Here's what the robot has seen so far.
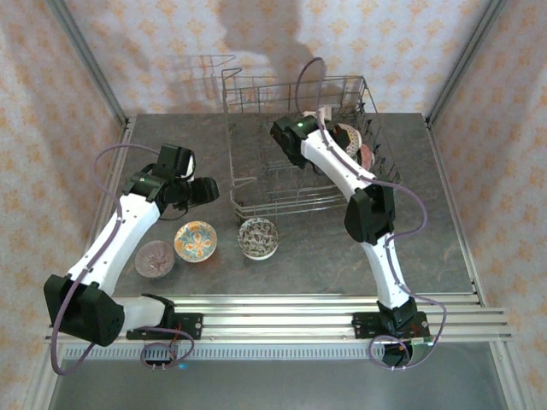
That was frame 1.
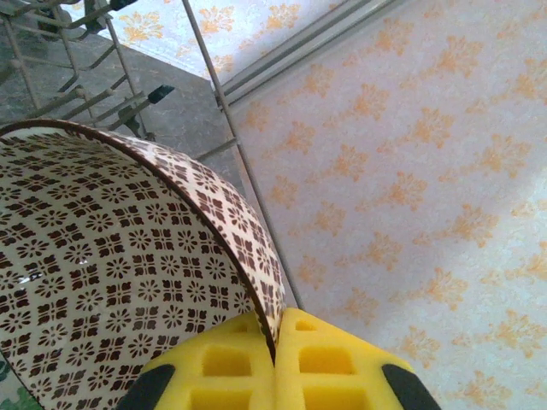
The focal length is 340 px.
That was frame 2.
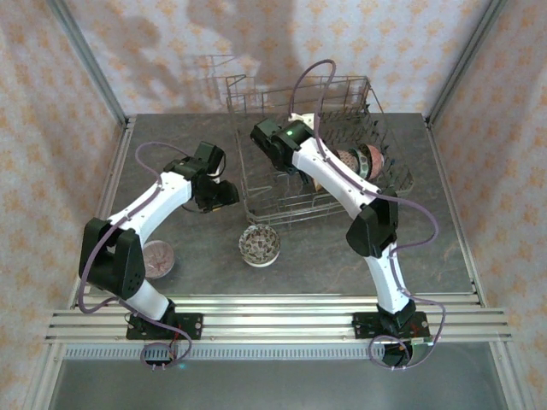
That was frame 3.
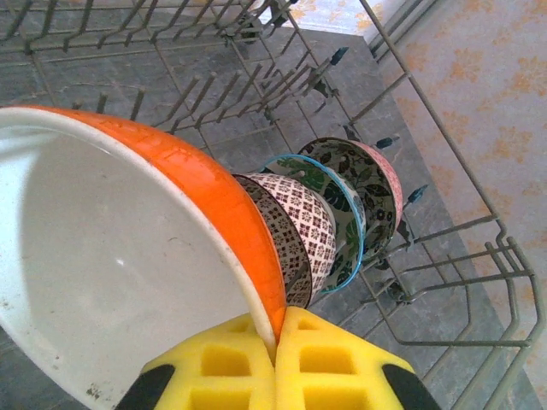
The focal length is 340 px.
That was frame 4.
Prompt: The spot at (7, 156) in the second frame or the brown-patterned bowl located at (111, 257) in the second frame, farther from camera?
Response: It's the brown-patterned bowl located at (111, 257) in the second frame.

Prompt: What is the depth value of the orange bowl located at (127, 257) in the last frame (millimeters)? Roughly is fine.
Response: Estimated at 140 mm.

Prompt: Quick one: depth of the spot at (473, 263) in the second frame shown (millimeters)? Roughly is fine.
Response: Its depth is about 437 mm.

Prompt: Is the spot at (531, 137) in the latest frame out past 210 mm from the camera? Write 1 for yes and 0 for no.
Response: 1

